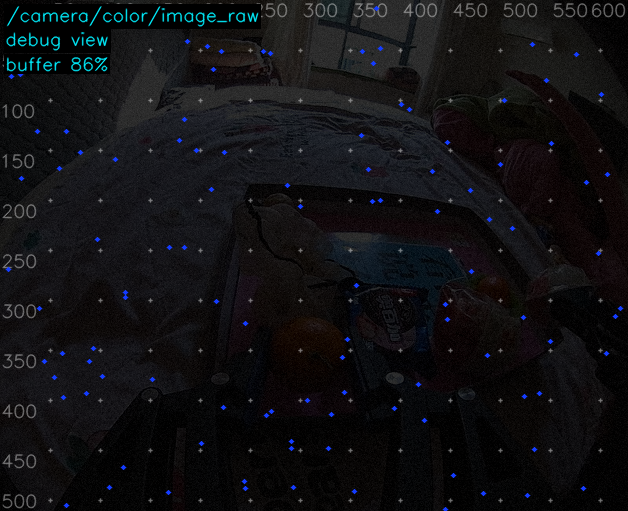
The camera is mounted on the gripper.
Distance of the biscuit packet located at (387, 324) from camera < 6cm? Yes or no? no
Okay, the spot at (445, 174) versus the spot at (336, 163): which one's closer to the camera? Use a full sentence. Of the spot at (445, 174) and the spot at (336, 163), the lower depth value goes to the spot at (336, 163).
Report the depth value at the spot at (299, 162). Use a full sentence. From the viewpoint of this photo, the spot at (299, 162) is 36.3cm away.
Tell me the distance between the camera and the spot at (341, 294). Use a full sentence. Relative to the camera, the spot at (341, 294) sits at a depth of 16.1cm.
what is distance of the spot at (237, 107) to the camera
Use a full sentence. Looking through the camera, the spot at (237, 107) is about 59.5cm away.
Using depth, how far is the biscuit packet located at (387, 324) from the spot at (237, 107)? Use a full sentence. The biscuit packet located at (387, 324) and the spot at (237, 107) sit about 74.6cm from each other.
